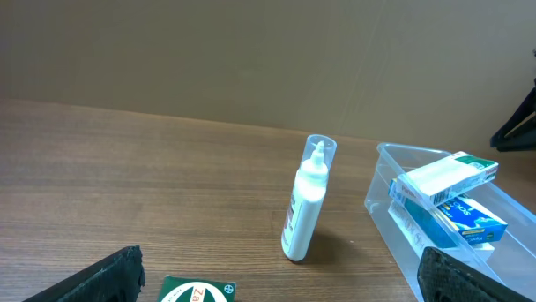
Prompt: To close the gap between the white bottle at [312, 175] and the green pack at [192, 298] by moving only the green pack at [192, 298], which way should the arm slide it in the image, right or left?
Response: Right.

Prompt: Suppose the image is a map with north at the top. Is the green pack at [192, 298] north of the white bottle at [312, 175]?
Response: No.

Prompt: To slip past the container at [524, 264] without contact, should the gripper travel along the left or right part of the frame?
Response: Left.

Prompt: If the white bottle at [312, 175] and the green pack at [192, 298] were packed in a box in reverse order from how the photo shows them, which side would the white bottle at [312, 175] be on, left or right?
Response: Left.

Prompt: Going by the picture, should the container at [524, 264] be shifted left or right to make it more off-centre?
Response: Right.

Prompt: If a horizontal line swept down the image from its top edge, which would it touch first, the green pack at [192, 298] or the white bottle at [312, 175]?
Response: The white bottle.

